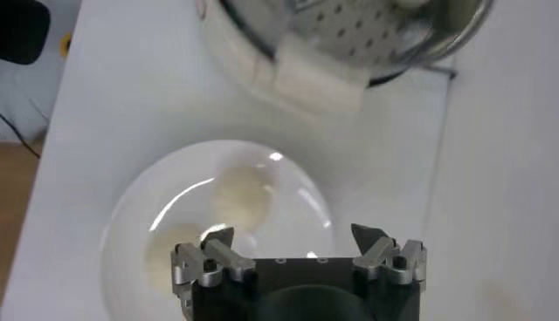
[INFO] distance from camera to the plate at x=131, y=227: 362 mm
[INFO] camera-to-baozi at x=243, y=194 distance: 411 mm
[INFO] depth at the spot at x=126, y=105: 368 mm
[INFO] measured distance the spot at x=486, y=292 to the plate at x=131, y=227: 490 mm
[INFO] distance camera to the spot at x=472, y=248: 431 mm
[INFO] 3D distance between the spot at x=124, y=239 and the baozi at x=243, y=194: 161 mm
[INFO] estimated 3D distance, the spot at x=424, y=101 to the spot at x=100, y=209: 545 mm
